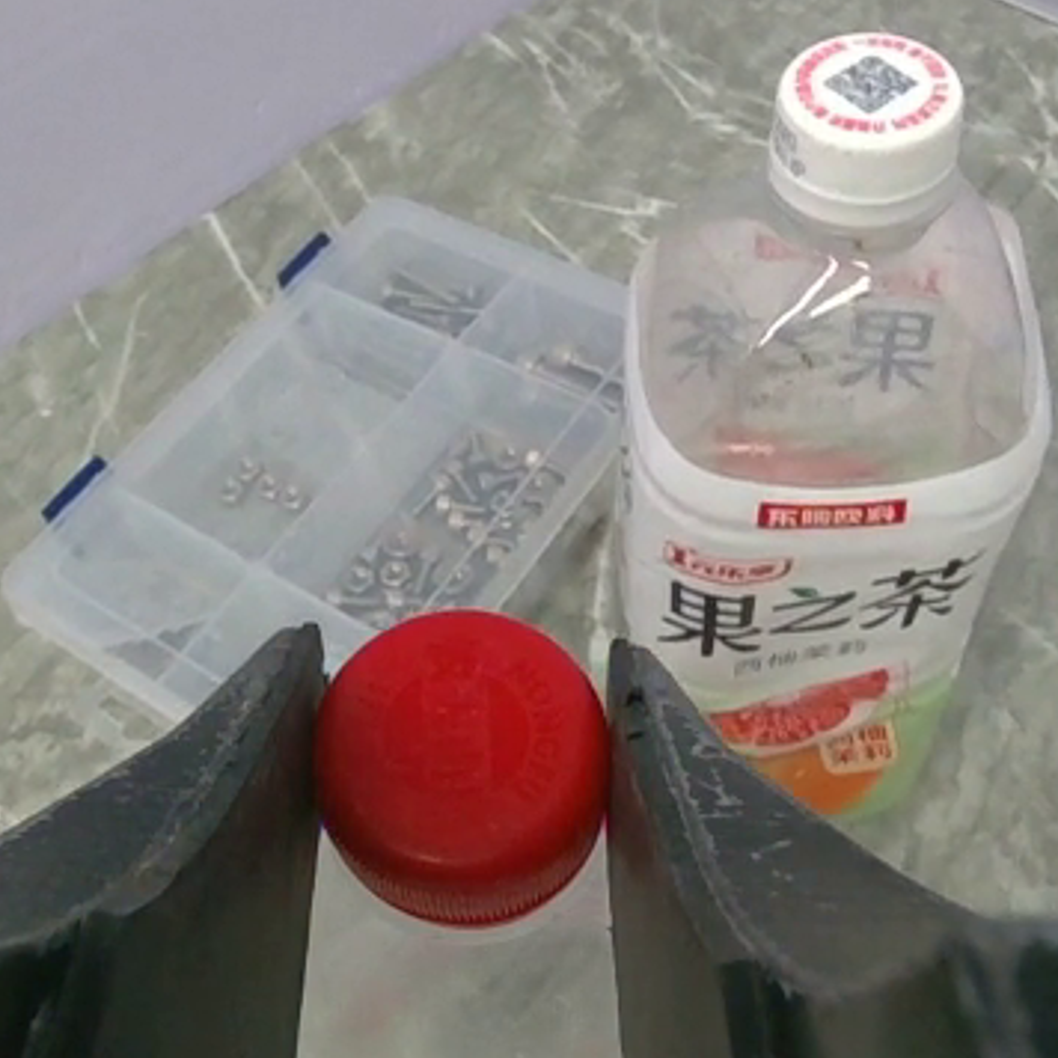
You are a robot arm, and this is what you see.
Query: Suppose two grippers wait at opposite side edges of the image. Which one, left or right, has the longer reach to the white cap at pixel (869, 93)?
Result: left
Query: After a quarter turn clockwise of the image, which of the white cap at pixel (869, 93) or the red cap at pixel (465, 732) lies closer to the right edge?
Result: the white cap
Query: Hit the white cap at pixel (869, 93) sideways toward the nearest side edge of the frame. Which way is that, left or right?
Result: right
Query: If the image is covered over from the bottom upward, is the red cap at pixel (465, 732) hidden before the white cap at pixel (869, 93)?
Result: yes
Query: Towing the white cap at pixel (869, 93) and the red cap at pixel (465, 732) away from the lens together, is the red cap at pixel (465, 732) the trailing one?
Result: yes
